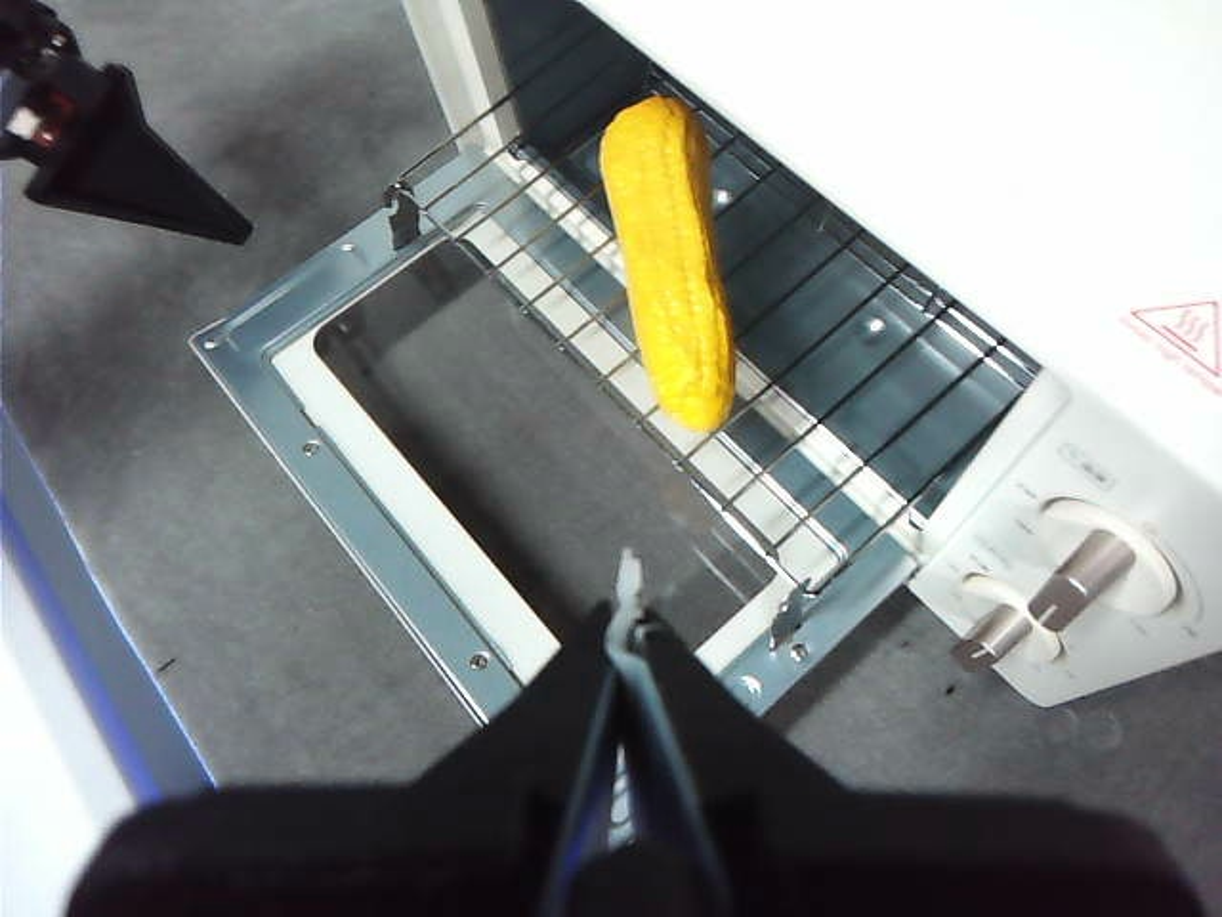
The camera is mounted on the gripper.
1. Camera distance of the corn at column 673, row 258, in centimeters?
30 centimeters
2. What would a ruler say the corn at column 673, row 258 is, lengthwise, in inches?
5 inches
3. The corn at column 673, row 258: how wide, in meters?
0.03 meters
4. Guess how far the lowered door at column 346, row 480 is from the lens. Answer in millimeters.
356 millimeters
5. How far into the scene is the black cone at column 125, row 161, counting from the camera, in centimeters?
33 centimeters
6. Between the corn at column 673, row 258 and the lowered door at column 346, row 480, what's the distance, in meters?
0.16 meters
